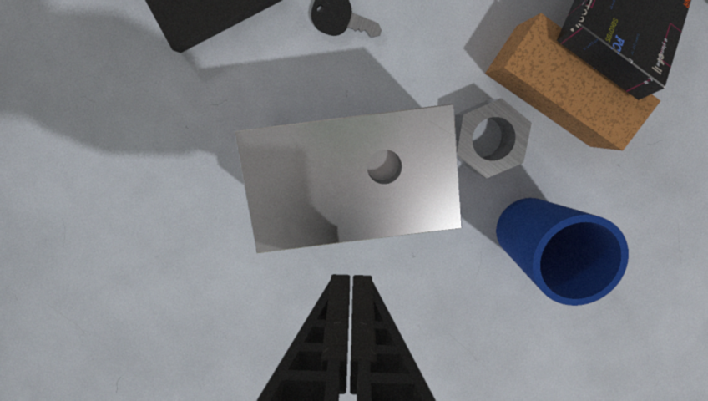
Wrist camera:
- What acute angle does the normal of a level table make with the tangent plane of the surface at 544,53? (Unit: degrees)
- 90°
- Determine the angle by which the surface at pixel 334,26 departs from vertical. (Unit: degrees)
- 90°
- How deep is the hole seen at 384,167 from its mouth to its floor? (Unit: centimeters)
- 1.1 centimetres
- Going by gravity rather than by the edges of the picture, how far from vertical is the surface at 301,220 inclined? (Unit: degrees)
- 90°
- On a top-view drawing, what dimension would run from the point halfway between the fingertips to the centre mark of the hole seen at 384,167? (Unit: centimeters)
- 4.7 centimetres
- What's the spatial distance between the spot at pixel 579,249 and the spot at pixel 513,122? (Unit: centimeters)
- 8.3 centimetres
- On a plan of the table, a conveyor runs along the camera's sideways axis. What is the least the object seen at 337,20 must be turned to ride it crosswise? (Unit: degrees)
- 66°
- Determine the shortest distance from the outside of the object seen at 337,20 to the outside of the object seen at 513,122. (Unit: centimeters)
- 6.3 centimetres
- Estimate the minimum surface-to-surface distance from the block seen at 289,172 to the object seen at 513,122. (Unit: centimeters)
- 1.3 centimetres
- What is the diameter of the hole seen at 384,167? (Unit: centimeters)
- 1.5 centimetres
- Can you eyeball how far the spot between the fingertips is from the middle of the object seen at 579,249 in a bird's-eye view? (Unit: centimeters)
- 11.4 centimetres
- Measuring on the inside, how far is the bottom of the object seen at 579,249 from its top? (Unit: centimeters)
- 5.6 centimetres
